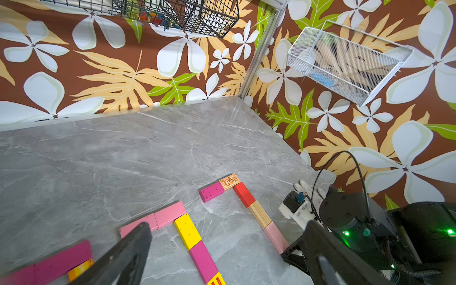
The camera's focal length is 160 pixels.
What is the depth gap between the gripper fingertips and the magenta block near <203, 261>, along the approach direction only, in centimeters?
Approx. 11 centimeters

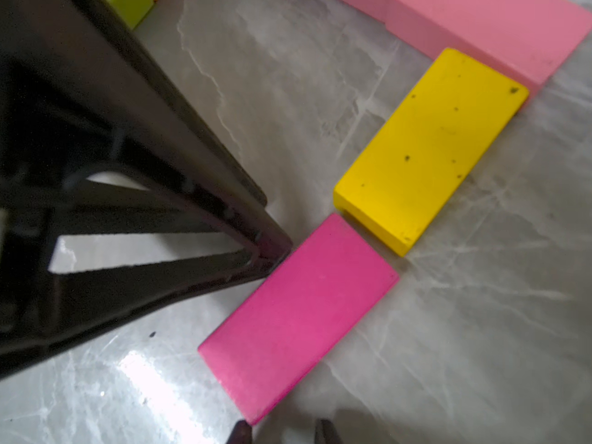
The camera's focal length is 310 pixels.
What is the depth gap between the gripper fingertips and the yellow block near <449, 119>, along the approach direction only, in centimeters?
Approx. 4 centimeters

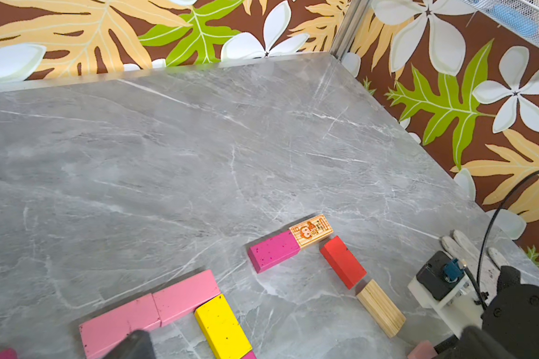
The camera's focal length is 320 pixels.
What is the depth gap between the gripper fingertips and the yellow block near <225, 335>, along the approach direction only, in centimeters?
Approx. 15 centimeters

